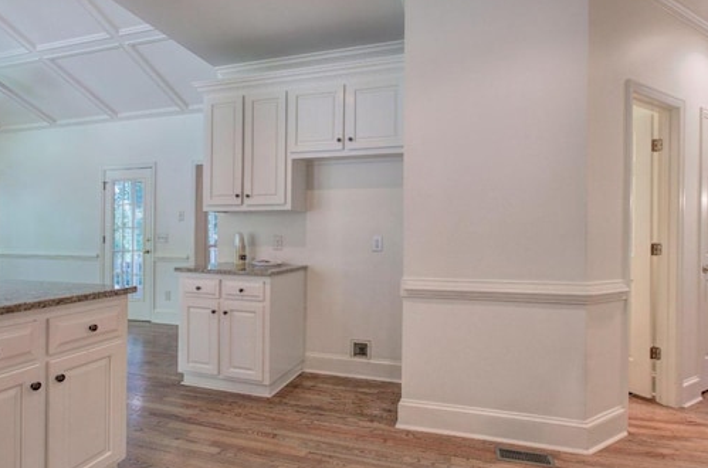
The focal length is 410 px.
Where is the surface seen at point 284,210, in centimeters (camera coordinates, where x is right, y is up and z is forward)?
(-59, 20, 349)

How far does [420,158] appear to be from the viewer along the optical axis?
8.20 ft

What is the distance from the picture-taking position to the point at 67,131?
19.3ft

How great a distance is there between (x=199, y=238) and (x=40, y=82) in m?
2.68

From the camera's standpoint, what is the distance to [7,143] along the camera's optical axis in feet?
20.4

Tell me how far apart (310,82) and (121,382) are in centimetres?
243

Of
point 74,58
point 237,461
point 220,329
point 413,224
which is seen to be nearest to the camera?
point 237,461

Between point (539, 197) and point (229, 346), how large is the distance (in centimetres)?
235

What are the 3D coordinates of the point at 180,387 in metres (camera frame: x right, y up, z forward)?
(-1.33, -1.18, 3.16)

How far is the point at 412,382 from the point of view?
8.22 feet

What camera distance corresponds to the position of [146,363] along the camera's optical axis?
3.75 m

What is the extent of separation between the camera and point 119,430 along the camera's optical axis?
1916 mm

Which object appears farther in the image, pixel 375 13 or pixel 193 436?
pixel 375 13

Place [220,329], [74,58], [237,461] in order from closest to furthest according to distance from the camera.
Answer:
[237,461], [220,329], [74,58]

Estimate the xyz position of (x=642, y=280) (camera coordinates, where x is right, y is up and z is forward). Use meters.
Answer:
(2.08, -0.33, 2.97)

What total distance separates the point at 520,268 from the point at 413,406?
1.04 meters

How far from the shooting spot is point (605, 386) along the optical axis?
233 cm

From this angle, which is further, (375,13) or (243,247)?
(243,247)

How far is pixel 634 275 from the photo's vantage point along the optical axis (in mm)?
2988

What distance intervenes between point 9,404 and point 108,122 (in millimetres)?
5116

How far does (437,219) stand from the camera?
2.46 metres

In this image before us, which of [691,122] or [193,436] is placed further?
[691,122]

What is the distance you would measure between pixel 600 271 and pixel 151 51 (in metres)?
4.61
